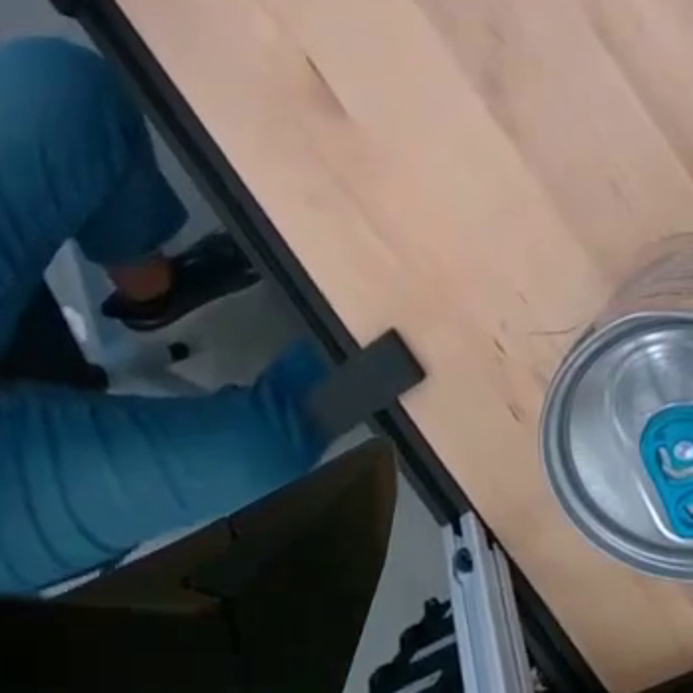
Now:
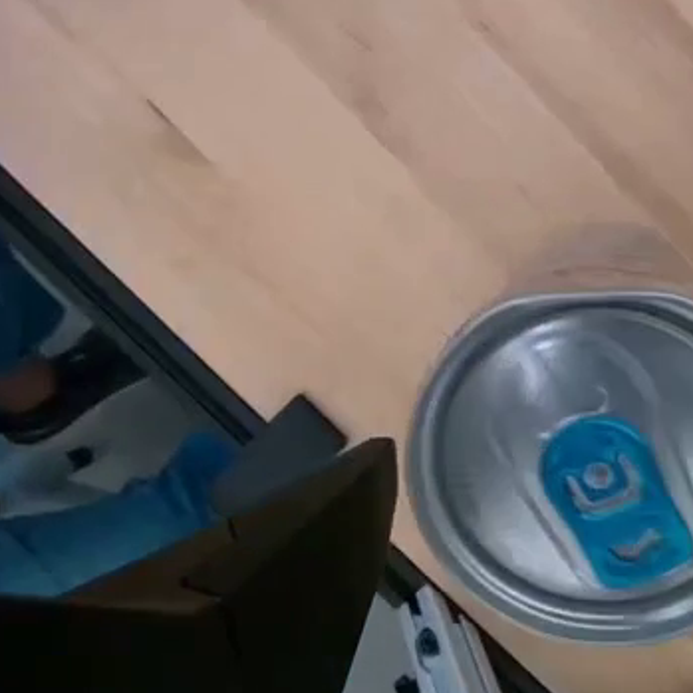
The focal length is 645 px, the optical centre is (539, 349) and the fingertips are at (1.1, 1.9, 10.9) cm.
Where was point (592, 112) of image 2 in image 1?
[687, 124]
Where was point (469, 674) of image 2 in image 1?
[494, 596]
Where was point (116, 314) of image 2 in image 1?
[253, 236]
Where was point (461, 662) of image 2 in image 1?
[489, 585]
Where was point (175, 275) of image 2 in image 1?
[309, 210]
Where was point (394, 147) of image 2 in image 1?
[509, 132]
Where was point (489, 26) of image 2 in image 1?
[608, 34]
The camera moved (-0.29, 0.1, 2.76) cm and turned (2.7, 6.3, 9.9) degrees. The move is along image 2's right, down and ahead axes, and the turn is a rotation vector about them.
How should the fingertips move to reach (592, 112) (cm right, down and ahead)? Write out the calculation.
Match in image 1: (687, 124)
Lens distortion: small
With the camera's turn undone = (687, 124) rotated by (-2.7, -6.3, -9.9) degrees = (576, 145)
Parallax in y = 145 − 112 = 33 px
Pixels from centre = 145 − 349 = -204 px
Depth = (focal length × move down − pixels from centre × move ahead) ÷ parallax = (645 × 0.1 − (-204) × 2.76) ÷ 33 = (64.5 − (-563.04)) ÷ 33 = 627.54 ÷ 33 = 19.0 cm
Right of the camera = (x − centre x) × depth ÷ focal length = (592 − 539) × 19.0 ÷ 645 = 1.6 cm
Down from the camera = (y − centre y) × depth ÷ focal length = (112 − 349) × 19.0 ÷ 645 = -7.0 cm
From the fingertips = (right, down, depth) − fingertips = (1.6, -7.0, 19.0) − (1.1, 1.9, 10.9) = (0.5, -8.9, 8.1) cm
Between the fingers? no
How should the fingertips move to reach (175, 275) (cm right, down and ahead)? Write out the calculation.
Match in image 1: (309, 210)
Lens distortion: small
With the camera's turn undone = (309, 210) rotated by (-2.7, -6.3, -9.9) degrees = (209, 285)
Parallax in x = 209 − 175 = 34 px
Pixels from centre = 209 − 539 = -330 px
Depth = (focal length × move right − pixels from centre × move ahead) ÷ parallax = (645 × (-0.29) − (-330) × 2.76) ÷ 34 = (-187.05 − (-910.8)) ÷ 34 = 723.75 ÷ 34 = 21.3 cm
Right of the camera = (x − centre x) × depth ÷ focal length = (175 − 539) × 21.3 ÷ 645 = -12.0 cm
Down from the camera = (y − centre y) × depth ÷ focal length = (275 − 349) × 21.3 ÷ 645 = -2.4 cm
From the fingertips = (right, down, depth) − fingertips = (-12.0, -2.4, 21.3) − (1.1, 1.9, 10.9) = (-13.1, -4.3, 10.4) cm
Between the fingers? no
